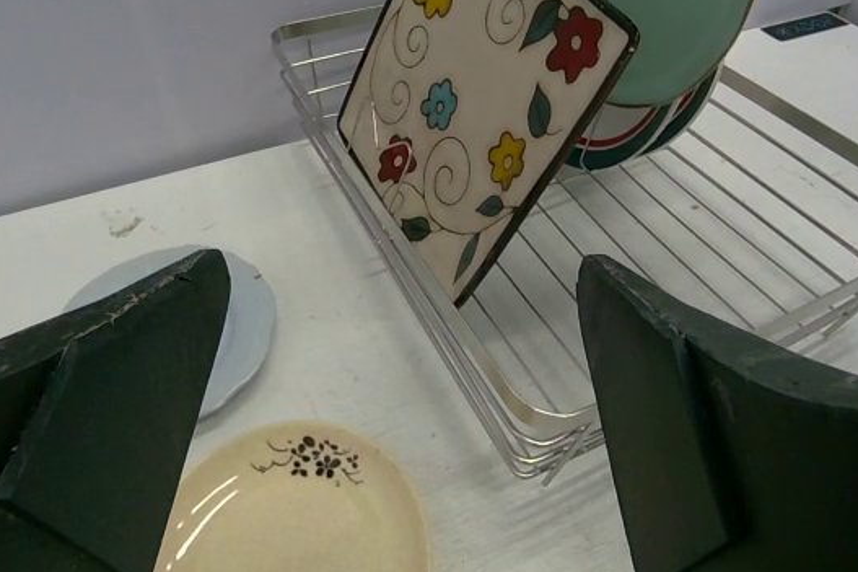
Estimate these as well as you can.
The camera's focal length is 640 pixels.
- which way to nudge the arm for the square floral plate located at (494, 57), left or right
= right
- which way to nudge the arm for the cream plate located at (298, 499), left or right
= left
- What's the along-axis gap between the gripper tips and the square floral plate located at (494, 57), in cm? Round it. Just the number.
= 24
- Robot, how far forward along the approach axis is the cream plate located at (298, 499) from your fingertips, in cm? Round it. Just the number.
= 1
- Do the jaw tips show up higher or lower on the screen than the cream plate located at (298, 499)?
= higher
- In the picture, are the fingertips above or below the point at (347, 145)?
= below
